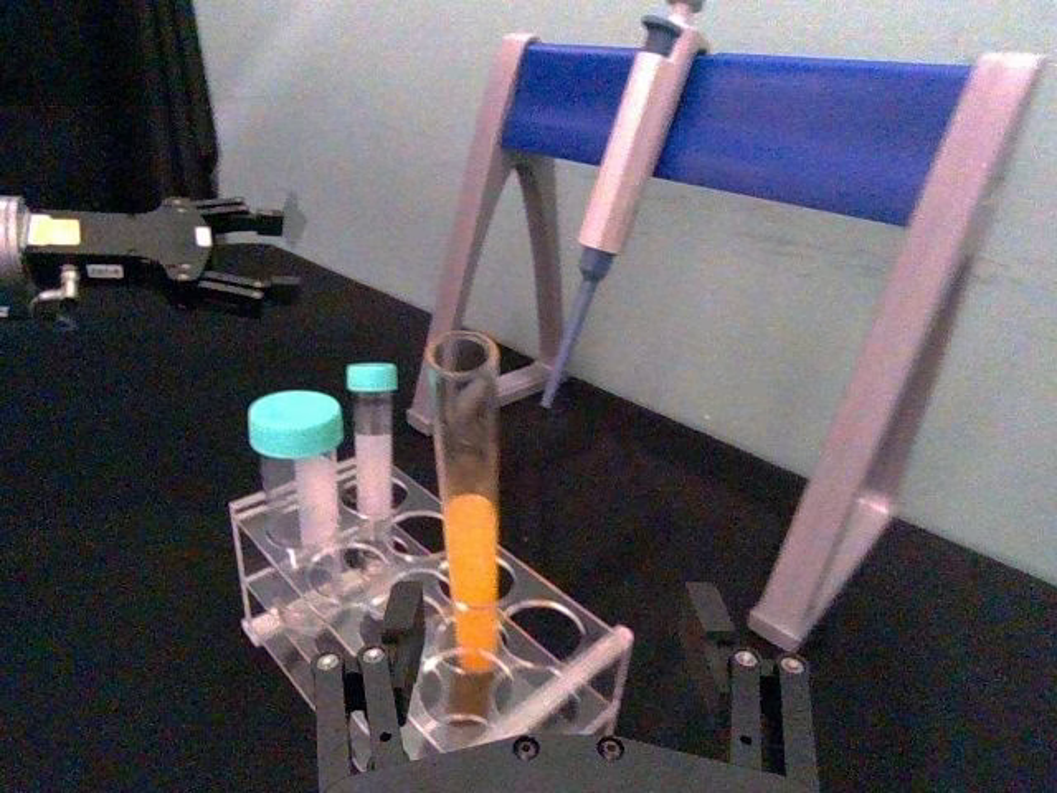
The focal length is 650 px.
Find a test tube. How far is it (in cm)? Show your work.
Location: (372, 380)
Endpoints: (372, 364), (372, 519)
Apparent size = 519 - 364 = 155 px
Physical size ≈ 7.0 cm
Distance = focal length × physical size / apparent size = 650 × 7.0 / 155 = 29.4 cm
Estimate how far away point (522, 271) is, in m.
0.613
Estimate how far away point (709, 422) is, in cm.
52.1
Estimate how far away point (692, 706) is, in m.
0.289
